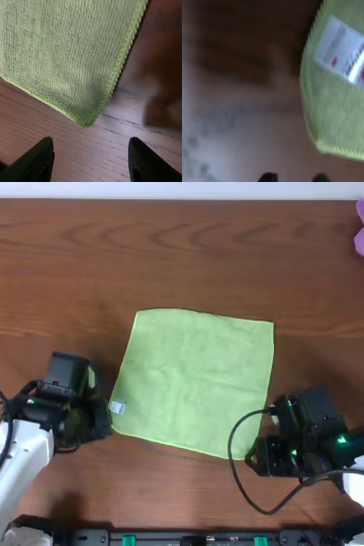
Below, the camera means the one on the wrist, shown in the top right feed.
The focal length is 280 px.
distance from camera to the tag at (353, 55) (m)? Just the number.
0.131
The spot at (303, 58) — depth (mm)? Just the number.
127
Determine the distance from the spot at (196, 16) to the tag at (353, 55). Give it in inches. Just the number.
2.8
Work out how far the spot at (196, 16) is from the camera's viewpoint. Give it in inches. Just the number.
4.5
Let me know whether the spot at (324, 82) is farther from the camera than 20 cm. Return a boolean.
False
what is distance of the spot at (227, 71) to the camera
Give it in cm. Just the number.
12.4
